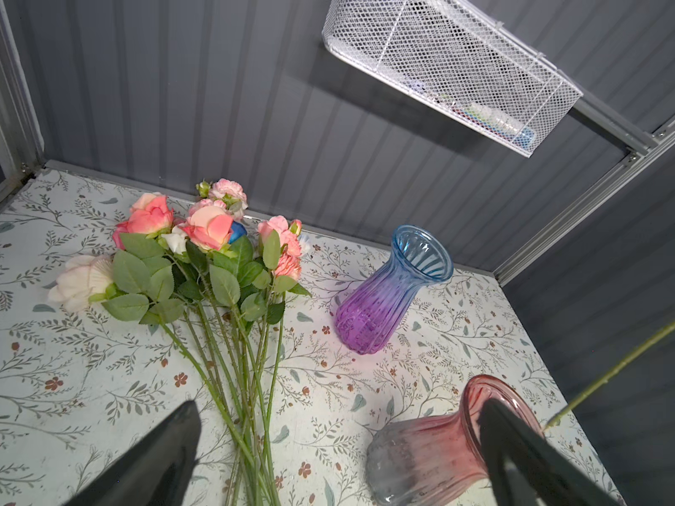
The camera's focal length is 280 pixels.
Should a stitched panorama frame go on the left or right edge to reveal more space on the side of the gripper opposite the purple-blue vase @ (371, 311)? Left
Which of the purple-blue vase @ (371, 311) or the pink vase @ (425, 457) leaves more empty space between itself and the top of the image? The pink vase
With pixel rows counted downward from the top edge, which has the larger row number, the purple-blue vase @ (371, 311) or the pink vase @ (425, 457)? The pink vase
